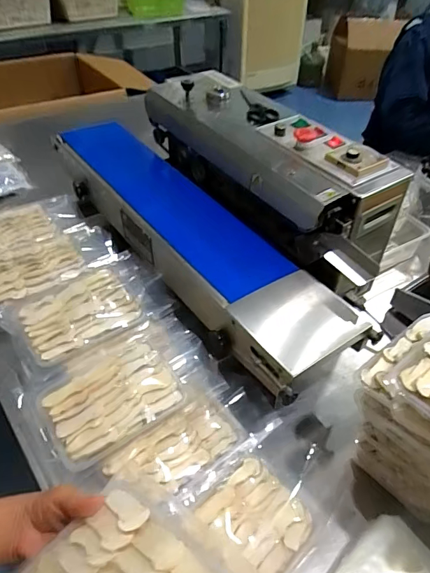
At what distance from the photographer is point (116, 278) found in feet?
2.412

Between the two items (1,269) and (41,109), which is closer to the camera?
(1,269)

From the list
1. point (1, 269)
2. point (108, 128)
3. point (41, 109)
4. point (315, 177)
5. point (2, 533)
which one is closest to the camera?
point (2, 533)

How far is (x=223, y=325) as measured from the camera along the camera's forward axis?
614mm

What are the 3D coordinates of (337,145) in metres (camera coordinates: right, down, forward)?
(0.212, -0.240, 0.729)

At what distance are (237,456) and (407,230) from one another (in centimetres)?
73.3

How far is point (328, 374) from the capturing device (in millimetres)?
683

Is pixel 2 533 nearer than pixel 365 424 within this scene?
Yes

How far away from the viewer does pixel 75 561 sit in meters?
0.341

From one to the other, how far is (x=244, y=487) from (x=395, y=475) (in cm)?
19.7

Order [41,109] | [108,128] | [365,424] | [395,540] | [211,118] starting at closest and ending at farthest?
1. [395,540]
2. [365,424]
3. [211,118]
4. [108,128]
5. [41,109]

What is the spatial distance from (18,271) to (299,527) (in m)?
0.610

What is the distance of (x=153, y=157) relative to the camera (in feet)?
3.086

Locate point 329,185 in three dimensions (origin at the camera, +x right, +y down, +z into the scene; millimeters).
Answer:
(172, -149, 631)

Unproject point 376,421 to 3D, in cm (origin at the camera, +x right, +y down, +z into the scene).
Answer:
(20.3, 17.0, 49.9)

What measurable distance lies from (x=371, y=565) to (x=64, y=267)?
0.652 meters

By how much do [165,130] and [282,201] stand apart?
368mm

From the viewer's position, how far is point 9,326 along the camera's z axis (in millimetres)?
679

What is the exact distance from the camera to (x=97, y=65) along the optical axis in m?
1.730

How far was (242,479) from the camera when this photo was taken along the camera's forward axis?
0.523 m

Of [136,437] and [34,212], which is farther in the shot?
[34,212]

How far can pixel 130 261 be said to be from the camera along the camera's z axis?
0.779m

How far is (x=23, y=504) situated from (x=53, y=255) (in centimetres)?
47.5
